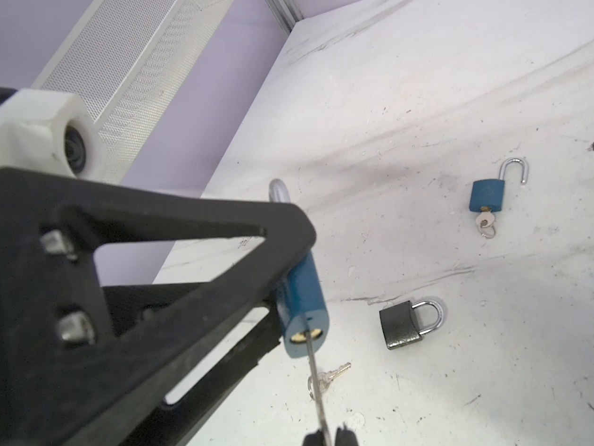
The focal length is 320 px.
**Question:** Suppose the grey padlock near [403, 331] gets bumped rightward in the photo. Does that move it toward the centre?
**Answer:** no

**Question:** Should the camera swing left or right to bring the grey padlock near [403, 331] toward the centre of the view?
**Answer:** right

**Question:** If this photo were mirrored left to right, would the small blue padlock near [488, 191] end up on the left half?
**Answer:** yes

